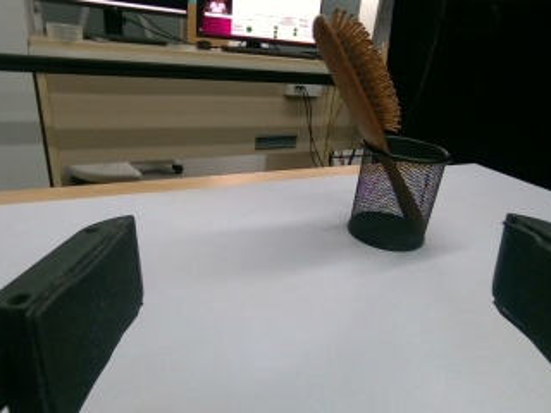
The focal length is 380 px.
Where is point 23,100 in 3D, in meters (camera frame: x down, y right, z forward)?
(-0.340, -0.810, 1.193)

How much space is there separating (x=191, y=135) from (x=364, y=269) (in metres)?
1.315

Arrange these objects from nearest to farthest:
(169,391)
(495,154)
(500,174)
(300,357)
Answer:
1. (169,391)
2. (300,357)
3. (500,174)
4. (495,154)

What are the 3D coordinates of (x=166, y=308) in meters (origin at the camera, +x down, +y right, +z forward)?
(0.073, -0.078, 0.265)

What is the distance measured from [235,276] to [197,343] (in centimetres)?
7.9

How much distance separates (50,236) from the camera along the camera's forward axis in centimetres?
33.8

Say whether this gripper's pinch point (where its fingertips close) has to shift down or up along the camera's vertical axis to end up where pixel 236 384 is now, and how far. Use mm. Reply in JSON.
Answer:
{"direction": "down", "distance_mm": 94}

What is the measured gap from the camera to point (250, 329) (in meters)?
0.254

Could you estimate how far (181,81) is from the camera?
1417 millimetres

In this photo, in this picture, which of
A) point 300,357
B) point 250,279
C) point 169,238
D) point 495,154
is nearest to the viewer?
point 300,357

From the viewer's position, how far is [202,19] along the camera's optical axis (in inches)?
66.08

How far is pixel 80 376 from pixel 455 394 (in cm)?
22.3

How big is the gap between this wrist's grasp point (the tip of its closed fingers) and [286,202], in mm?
355

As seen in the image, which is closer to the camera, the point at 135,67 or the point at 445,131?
the point at 135,67

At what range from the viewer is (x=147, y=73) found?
41.69 inches

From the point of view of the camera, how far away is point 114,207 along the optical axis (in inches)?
16.02

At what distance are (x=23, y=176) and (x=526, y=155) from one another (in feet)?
5.913

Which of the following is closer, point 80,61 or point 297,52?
point 80,61

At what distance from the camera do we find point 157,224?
382 millimetres

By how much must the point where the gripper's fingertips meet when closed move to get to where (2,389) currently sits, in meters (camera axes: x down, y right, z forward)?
(0.020, -0.051, -0.057)

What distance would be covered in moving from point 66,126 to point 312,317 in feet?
4.415

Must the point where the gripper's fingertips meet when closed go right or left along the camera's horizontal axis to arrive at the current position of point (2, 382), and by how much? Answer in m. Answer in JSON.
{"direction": "left", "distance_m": 0.051}

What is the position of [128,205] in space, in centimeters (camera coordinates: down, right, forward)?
(-0.1, -16.3, 41.3)

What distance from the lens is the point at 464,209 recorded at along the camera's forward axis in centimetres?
50.5

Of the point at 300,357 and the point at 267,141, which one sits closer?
the point at 300,357

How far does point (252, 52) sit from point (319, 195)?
1.432 m

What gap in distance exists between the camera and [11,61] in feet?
2.973
